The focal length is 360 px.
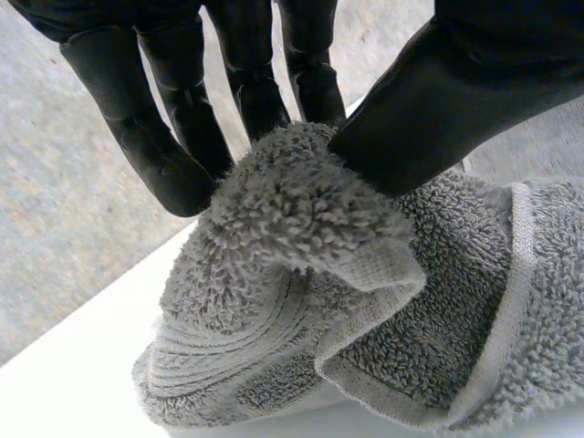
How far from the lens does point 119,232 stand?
1.929 feet

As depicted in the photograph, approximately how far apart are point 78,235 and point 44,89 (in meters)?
0.220

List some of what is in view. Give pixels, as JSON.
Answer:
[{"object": "towel", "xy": [301, 302]}]

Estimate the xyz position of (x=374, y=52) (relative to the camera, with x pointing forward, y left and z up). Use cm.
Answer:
(79.1, -18.1, 37.7)

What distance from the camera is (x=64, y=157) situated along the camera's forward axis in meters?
0.538

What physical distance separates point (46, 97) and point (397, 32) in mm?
715

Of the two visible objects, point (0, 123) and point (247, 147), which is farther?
point (247, 147)

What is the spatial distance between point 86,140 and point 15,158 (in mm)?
96

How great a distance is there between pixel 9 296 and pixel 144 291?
8.20 inches

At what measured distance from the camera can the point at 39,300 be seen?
21.49 inches

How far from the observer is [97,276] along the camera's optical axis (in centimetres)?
58.0

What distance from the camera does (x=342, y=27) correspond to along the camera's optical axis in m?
0.743

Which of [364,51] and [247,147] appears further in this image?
[364,51]

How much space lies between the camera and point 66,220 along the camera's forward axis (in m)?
0.549

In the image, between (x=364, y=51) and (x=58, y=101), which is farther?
(x=364, y=51)

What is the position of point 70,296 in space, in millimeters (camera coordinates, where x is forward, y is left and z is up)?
(565, 353, -118)

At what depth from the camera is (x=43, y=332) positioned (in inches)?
21.82

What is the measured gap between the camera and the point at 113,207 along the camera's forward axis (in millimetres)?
579
